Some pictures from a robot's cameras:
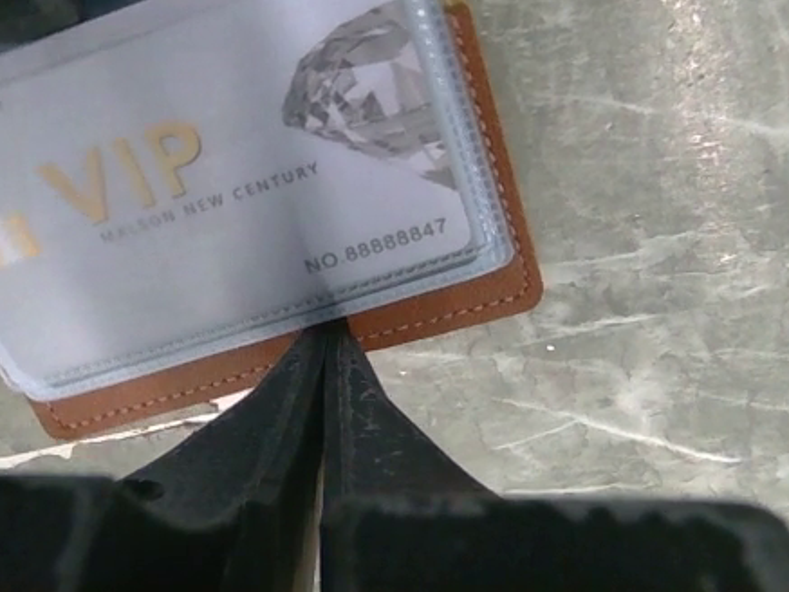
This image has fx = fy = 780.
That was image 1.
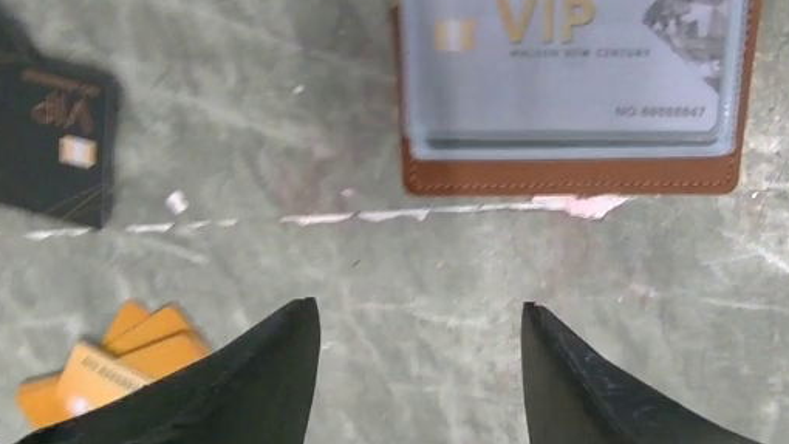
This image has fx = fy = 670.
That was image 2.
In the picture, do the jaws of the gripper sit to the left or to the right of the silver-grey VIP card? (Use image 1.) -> right
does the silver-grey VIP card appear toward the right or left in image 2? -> right
